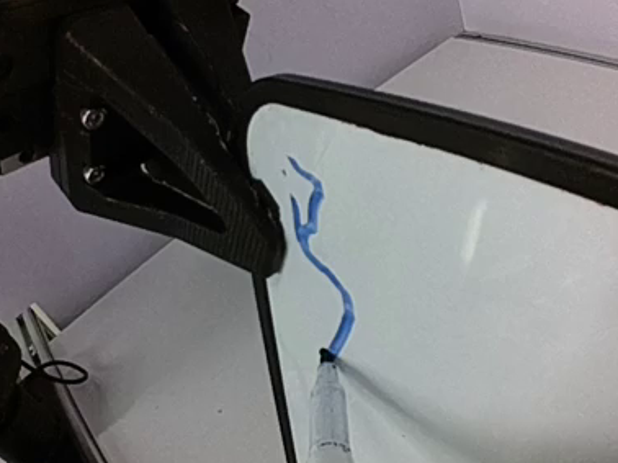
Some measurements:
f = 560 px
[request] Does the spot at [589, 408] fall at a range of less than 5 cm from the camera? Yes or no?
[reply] No.
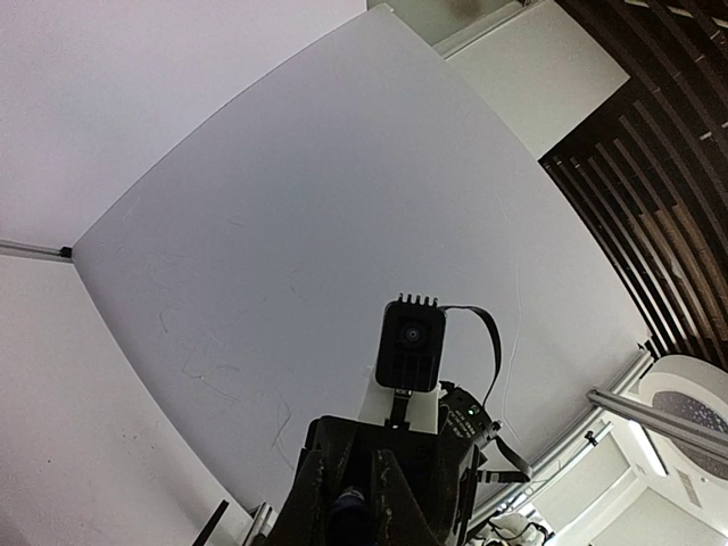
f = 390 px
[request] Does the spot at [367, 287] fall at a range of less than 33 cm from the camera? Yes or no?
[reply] No.
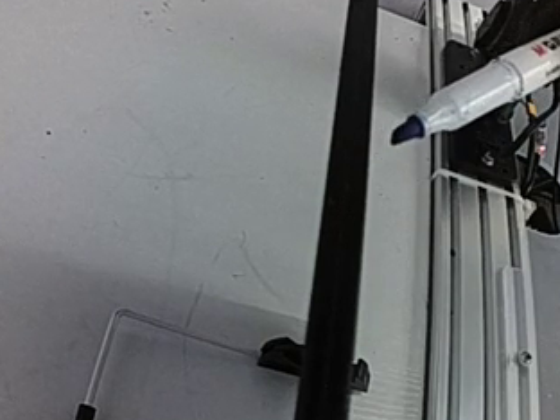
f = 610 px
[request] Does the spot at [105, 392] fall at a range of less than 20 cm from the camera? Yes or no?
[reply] No.
